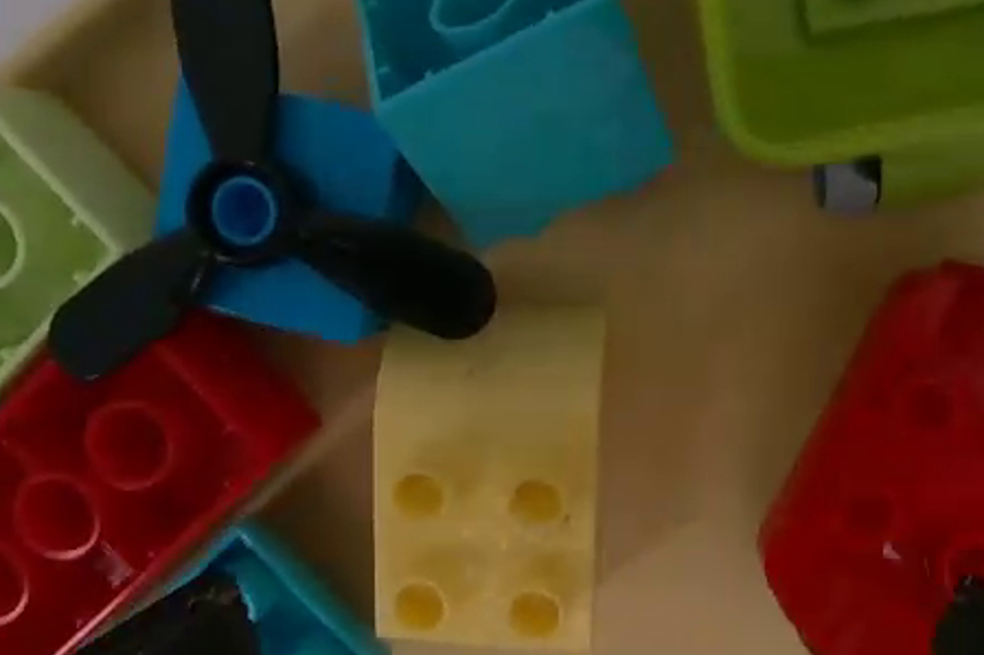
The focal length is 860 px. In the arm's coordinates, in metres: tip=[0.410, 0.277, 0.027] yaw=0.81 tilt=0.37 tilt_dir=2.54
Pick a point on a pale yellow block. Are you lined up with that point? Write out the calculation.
Pale yellow block: pixel (487, 480)
Spot straight below the gripper: (601, 544)
Offset right in the picture ≈ -0.015 m
Offset up in the picture ≈ 0.009 m
Picture right, in the arm's axes = (cos(yaw), sin(yaw)) = (cos(0.81), sin(0.81)) = (0.689, 0.724)
Picture up, in the arm's axes = (-sin(yaw), cos(yaw)) = (-0.724, 0.689)
Move = offset right · picture right + offset up · picture up = -0.015 · (0.689, 0.724) + 0.009 · (-0.724, 0.689) = (-0.017, -0.005) m
New position = tip + move = (0.410, 0.277) + (-0.017, -0.005) = (0.393, 0.272) m
Length of the move = √((-0.017)² + (-0.005)²) = 0.018 m
Lined up (within 0.02 m)? 0.018 < 0.02, so yes
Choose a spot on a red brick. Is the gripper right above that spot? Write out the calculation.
Red brick: pixel (73, 513)
Spot straight below the gripper: (601, 544)
Offset right in the picture ≈ -0.077 m
Offset up in the picture ≈ 0.003 m
Picture right, in the arm's axes = (cos(yaw), sin(yaw)) = (cos(0.81), sin(0.81)) = (0.689, 0.724)
Picture up, in the arm's axes = (-sin(yaw), cos(yaw)) = (-0.724, 0.689)
Move = offset right · picture right + offset up · picture up = -0.077 · (0.689, 0.724) + 0.003 · (-0.724, 0.689) = (-0.055, -0.054) m
New position = tip + move = (0.410, 0.277) + (-0.055, -0.054) = (0.355, 0.223) m
Length of the move = √((-0.055)² + (-0.054)²) = 0.077 m
Lined up (within 0.02 m)? 0.077 ≥ 0.02, so no
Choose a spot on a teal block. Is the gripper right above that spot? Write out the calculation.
Teal block: pixel (520, 75)
Spot straight below the gripper: (601, 544)
Offset right in the picture ≈ -0.008 m
Offset up in the picture ≈ 0.062 m
Picture right, in the arm's axes = (cos(yaw), sin(yaw)) = (cos(0.81), sin(0.81)) = (0.689, 0.724)
Picture up, in the arm's axes = (-sin(yaw), cos(yaw)) = (-0.724, 0.689)
Move = offset right · picture right + offset up · picture up = -0.008 · (0.689, 0.724) + 0.062 · (-0.724, 0.689) = (-0.050, 0.037) m
New position = tip + move = (0.410, 0.277) + (-0.050, 0.037) = (0.360, 0.314) m
Length of the move = √((-0.050)² + 0.037²) = 0.062 m
Lined up (within 0.02 m)? 0.062 ≥ 0.02, so no
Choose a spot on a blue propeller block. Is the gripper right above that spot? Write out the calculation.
Blue propeller block: pixel (244, 209)
Spot straight below the gripper: (601, 544)
Offset right in the picture ≈ -0.045 m
Offset up in the picture ≈ 0.047 m
Picture right, in the arm's axes = (cos(yaw), sin(yaw)) = (cos(0.81), sin(0.81)) = (0.689, 0.724)
Picture up, in the arm's axes = (-sin(yaw), cos(yaw)) = (-0.724, 0.689)
Move = offset right · picture right + offset up · picture up = -0.045 · (0.689, 0.724) + 0.047 · (-0.724, 0.689) = (-0.065, 0.000) m
New position = tip + move = (0.410, 0.277) + (-0.065, 0.000) = (0.345, 0.277) m
Length of the move = √((-0.065)² + 0.000²) = 0.065 m
Lined up (within 0.02 m)? 0.065 ≥ 0.02, so no
